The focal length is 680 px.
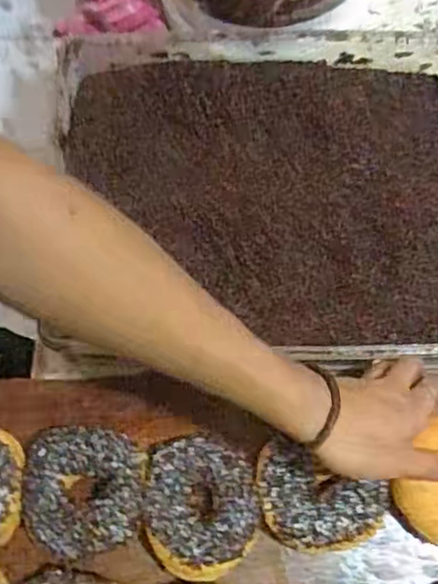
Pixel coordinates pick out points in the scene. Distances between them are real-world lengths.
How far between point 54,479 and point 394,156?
39.6cm

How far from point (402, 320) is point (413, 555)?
7.31 inches

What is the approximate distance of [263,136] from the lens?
1.992ft

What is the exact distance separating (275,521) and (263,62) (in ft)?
1.30

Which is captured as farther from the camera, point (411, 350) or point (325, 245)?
point (325, 245)

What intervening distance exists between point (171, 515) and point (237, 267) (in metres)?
0.21

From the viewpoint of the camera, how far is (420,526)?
1.651ft

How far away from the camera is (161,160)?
0.60 meters

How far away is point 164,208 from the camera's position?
592 mm

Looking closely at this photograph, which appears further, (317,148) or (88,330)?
(317,148)

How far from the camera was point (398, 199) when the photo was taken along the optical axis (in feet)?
1.94

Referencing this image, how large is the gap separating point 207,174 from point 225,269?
0.289ft

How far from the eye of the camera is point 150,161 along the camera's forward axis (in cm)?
60.4

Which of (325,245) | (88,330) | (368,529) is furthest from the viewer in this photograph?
(325,245)

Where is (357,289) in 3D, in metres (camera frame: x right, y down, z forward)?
(0.117, -0.002, 0.573)

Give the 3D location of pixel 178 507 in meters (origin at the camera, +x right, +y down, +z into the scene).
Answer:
(-0.030, 0.159, 0.501)

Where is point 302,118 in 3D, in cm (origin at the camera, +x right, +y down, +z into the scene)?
(7.5, -15.6, 61.0)

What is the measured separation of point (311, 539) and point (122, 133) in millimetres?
377

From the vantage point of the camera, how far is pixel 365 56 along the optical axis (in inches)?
24.29

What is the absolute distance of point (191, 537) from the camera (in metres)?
0.49

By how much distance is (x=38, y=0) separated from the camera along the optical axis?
1.72 m

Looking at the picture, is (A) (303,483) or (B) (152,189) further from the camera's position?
(B) (152,189)

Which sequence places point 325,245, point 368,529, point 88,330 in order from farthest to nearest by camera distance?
point 325,245, point 368,529, point 88,330
